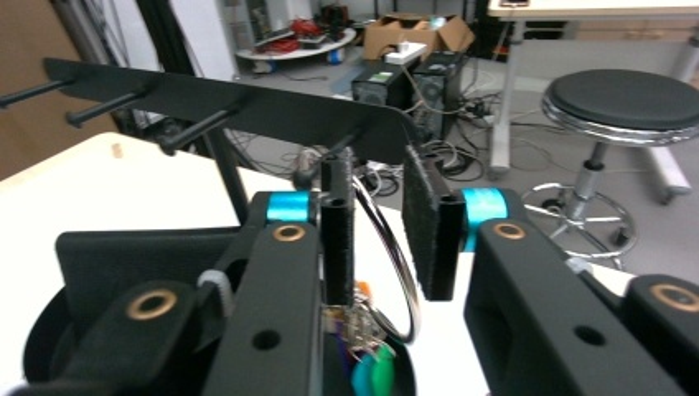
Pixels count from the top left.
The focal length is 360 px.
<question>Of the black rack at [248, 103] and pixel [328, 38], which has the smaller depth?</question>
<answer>the black rack at [248, 103]</answer>
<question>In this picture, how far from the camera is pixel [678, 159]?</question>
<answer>approximately 1.34 m</answer>
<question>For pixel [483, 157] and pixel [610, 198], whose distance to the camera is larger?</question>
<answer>pixel [483, 157]</answer>
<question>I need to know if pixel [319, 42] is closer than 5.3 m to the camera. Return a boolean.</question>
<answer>true</answer>
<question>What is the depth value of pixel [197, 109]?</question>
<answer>approximately 0.18 m</answer>
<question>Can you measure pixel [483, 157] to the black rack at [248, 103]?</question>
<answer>approximately 1.57 m</answer>
